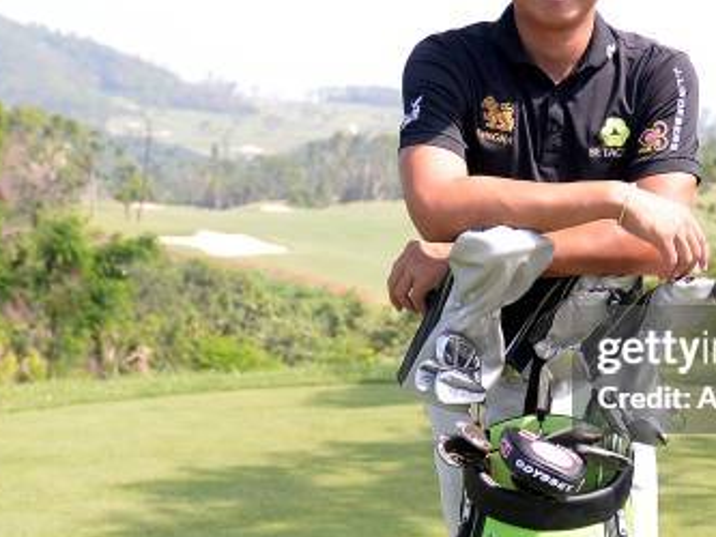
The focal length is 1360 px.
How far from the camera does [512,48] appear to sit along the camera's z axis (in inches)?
101

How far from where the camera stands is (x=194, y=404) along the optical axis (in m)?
10.8

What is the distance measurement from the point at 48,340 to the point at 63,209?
33.3 ft

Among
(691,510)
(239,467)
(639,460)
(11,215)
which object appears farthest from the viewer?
(11,215)

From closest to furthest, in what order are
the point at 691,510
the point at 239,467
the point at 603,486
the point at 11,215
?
1. the point at 603,486
2. the point at 691,510
3. the point at 239,467
4. the point at 11,215

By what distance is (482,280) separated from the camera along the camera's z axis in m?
1.99

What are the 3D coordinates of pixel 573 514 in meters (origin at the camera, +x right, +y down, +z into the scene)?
(0.30, 0.35, 1.90)

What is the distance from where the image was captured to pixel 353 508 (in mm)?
6960

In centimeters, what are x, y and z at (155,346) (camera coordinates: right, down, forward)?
(-622, 241, 4271)

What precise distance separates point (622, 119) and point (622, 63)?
113 mm

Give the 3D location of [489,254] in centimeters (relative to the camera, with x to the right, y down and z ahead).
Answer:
(19, -2, 195)

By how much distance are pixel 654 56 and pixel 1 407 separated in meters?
8.89

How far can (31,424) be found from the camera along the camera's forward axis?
9780 mm

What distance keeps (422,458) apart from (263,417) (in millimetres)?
1929

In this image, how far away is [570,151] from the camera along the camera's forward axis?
2575mm

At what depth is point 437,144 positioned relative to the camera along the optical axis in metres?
2.45

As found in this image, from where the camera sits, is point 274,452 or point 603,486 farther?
point 274,452

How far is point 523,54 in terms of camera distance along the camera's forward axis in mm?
2553

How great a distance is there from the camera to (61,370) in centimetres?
3201

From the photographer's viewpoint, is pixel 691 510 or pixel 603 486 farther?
pixel 691 510

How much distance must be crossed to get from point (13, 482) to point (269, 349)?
48214mm

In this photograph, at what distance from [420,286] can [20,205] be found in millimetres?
38786

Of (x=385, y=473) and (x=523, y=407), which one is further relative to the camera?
(x=385, y=473)
